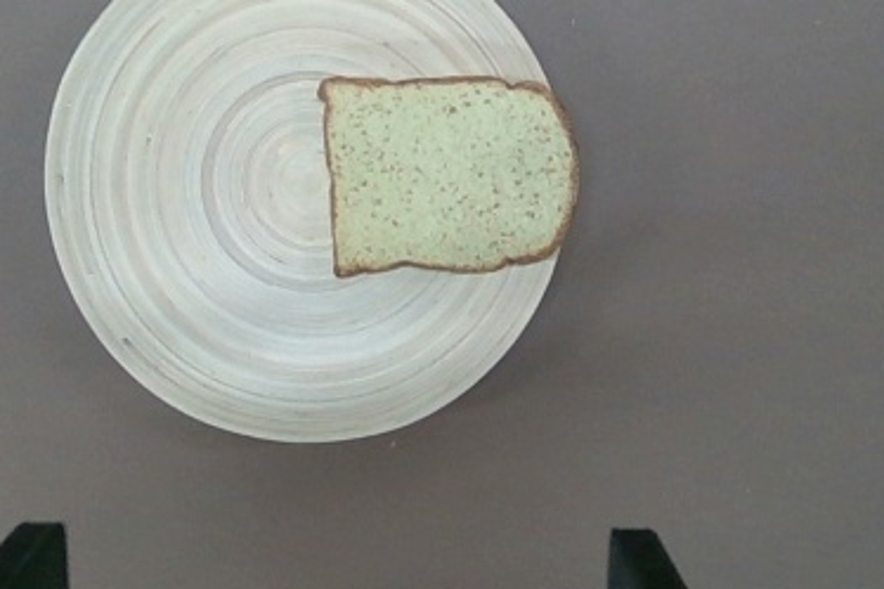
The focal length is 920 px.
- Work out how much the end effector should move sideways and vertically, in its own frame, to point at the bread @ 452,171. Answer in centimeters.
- right: 3.9 centimeters, up: 4.7 centimeters
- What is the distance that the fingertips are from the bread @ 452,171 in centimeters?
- about 35.7 centimeters
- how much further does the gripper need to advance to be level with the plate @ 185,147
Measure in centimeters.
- about 38.2 centimeters
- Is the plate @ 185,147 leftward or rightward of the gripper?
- left
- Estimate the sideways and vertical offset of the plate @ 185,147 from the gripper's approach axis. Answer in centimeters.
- left: 11.6 centimeters, up: 5.9 centimeters
